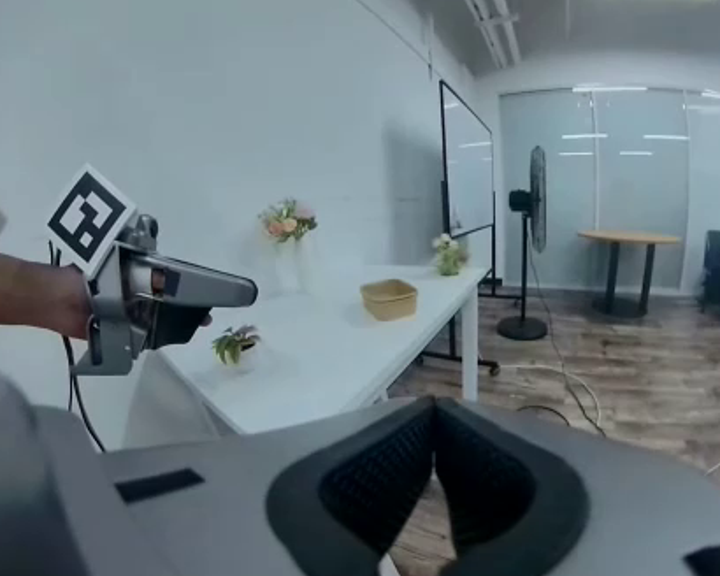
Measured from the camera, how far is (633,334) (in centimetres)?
131.7

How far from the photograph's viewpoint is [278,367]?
1.564 ft

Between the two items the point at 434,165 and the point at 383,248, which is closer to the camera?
the point at 383,248

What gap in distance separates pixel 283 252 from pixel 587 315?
8.062 ft

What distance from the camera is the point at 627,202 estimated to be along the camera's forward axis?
1.77m

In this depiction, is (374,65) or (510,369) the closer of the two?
(374,65)

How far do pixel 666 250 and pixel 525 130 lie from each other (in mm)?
2171

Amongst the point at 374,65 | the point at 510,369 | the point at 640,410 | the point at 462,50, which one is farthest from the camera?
the point at 462,50

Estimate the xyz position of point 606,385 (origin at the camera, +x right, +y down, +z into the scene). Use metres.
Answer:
(1.317, 0.596, 1.011)

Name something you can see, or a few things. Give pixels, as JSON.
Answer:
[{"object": "small tan container", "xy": [388, 297]}]

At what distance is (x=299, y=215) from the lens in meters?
0.82

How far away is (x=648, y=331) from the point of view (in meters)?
1.27

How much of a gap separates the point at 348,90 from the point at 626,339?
2.43 meters

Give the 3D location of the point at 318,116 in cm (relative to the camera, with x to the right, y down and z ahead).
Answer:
(-20.4, -69.0, 99.4)

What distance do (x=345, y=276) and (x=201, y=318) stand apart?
2.710 feet

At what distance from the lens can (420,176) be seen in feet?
5.50

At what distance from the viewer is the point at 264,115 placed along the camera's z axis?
82.6 cm

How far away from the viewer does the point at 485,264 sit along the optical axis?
2996 mm
